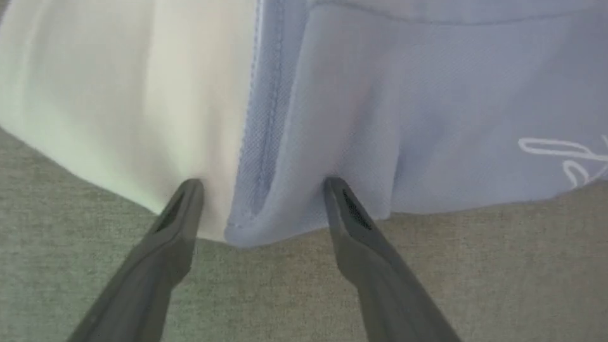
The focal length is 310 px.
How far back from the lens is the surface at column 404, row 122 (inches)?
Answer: The surface at column 404, row 122 sits about 4.8 in away.
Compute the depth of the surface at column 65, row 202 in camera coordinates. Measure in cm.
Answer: Around 9.6 cm.
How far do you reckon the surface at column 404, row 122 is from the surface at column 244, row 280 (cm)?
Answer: Somewhere around 8.6 cm.
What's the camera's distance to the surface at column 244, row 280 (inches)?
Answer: 4.6 in.
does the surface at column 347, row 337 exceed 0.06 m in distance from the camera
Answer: yes
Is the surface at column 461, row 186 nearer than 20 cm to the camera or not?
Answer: yes
